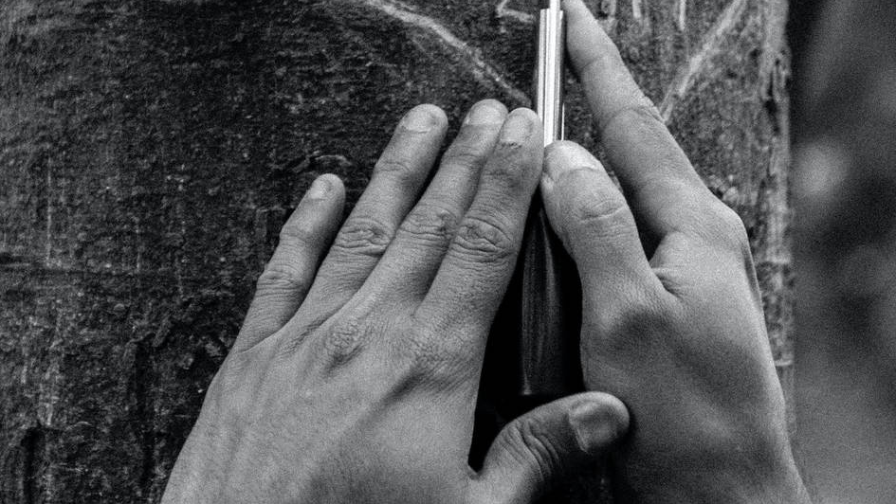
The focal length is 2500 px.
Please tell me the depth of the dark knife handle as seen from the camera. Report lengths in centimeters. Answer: 82.0 centimetres.
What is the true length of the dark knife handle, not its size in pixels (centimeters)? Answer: 9.0 centimetres.
